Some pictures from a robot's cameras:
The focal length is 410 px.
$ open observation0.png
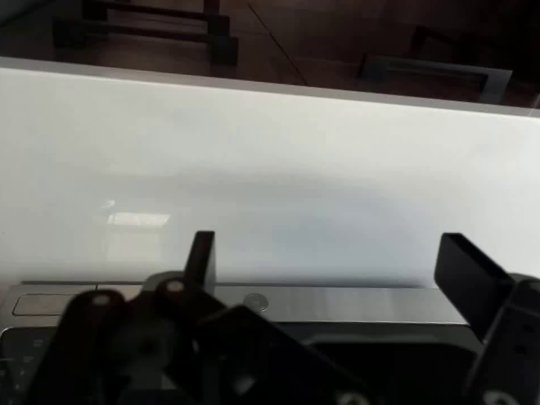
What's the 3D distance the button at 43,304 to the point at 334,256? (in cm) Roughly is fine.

36cm

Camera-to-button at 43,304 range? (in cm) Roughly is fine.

47cm

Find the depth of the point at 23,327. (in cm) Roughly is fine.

44cm

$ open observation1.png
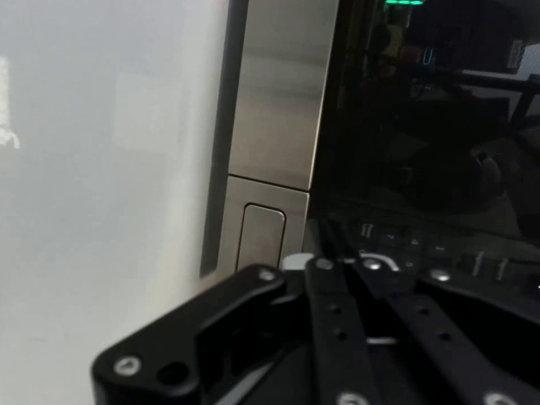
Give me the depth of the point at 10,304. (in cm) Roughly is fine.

16cm

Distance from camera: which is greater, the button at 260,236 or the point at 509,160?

the button at 260,236

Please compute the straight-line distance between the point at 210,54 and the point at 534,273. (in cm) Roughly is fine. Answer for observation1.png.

24cm

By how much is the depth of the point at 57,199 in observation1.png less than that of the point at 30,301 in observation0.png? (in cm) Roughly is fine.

30cm

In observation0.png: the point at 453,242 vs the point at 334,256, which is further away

the point at 334,256

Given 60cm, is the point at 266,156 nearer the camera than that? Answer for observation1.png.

yes

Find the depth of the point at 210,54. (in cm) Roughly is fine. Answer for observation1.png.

27cm

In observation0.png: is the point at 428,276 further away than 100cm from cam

no

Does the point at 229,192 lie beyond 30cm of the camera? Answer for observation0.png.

yes

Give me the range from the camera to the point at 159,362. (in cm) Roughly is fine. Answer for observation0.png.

11cm

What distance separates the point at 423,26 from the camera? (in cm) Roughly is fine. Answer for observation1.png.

25cm

